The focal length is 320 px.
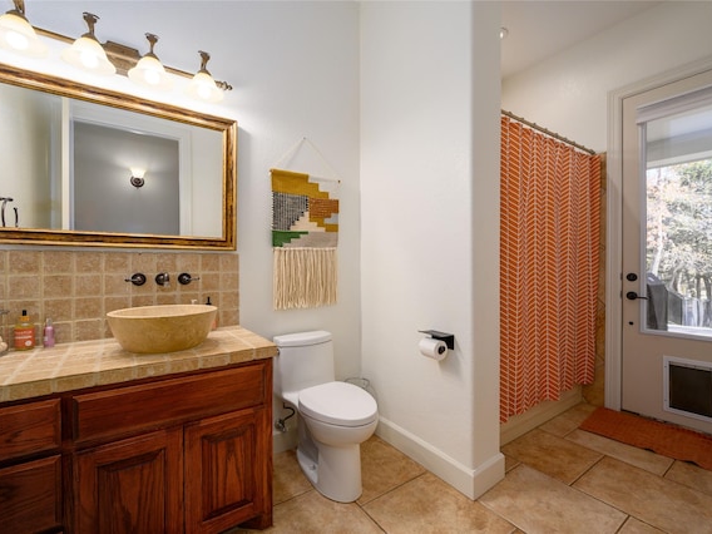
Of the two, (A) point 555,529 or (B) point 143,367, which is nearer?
(B) point 143,367

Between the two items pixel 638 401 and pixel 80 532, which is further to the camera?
pixel 638 401

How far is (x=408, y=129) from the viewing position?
192cm

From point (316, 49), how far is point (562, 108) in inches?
85.1

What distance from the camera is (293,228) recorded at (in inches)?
78.7

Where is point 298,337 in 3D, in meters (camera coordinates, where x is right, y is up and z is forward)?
(-0.34, -0.42, 1.91)

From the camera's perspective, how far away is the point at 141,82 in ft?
4.94

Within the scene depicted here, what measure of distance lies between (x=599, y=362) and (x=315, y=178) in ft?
8.55

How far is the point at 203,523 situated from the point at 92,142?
1699 millimetres

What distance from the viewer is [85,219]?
141 centimetres

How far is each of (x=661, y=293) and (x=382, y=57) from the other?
2527 mm

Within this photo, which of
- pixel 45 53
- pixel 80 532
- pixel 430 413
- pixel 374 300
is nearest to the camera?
pixel 80 532

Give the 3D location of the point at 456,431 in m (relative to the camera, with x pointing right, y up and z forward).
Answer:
(0.51, -0.84, 1.67)

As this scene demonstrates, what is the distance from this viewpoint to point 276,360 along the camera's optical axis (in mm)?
1829

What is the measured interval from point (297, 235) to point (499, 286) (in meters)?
1.20

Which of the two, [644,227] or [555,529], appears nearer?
[555,529]

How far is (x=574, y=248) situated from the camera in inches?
95.1

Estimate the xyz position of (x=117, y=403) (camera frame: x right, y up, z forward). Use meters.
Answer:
(-0.81, -0.46, 1.06)

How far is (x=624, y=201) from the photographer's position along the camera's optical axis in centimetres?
250

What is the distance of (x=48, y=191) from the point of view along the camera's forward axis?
52.9 inches

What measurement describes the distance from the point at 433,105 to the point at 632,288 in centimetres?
206

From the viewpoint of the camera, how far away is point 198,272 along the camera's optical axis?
169 centimetres

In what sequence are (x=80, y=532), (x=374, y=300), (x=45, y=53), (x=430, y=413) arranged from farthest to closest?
(x=374, y=300)
(x=430, y=413)
(x=45, y=53)
(x=80, y=532)
